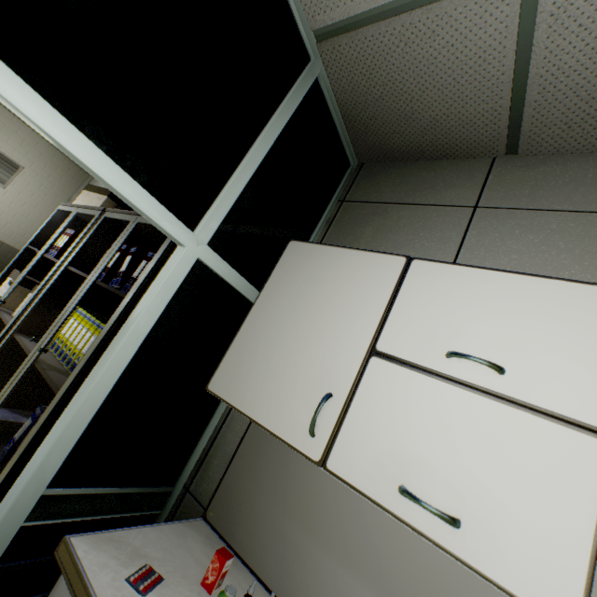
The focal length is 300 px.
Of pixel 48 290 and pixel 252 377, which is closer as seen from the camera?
pixel 252 377

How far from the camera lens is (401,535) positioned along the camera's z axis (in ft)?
3.52

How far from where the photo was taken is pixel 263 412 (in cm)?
109

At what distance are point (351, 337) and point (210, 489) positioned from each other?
3.64 feet

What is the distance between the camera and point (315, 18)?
1476 millimetres

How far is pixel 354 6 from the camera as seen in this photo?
1.36 meters

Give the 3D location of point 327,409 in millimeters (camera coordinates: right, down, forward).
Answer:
(97, 366, 989)

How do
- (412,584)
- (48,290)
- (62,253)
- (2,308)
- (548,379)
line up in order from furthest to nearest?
(62,253)
(2,308)
(48,290)
(412,584)
(548,379)

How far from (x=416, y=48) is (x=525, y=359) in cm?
146

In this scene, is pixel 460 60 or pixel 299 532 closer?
pixel 299 532

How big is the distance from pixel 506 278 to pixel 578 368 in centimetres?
31

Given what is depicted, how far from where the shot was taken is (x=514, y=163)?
160 centimetres

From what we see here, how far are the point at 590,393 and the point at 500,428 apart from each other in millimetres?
218

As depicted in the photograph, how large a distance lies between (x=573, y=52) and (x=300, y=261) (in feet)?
4.40

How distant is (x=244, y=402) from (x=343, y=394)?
40 centimetres

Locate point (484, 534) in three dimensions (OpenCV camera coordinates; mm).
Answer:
(428, 542, 687)

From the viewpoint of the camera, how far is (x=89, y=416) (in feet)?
3.67

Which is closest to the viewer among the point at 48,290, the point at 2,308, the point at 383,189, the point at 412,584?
the point at 412,584

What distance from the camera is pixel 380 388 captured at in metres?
0.94

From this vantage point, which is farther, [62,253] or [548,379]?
[62,253]

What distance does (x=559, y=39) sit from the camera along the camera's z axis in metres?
1.15

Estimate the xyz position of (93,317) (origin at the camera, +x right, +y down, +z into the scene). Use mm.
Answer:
(-1348, 126, 1966)

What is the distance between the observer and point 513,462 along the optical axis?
723 mm
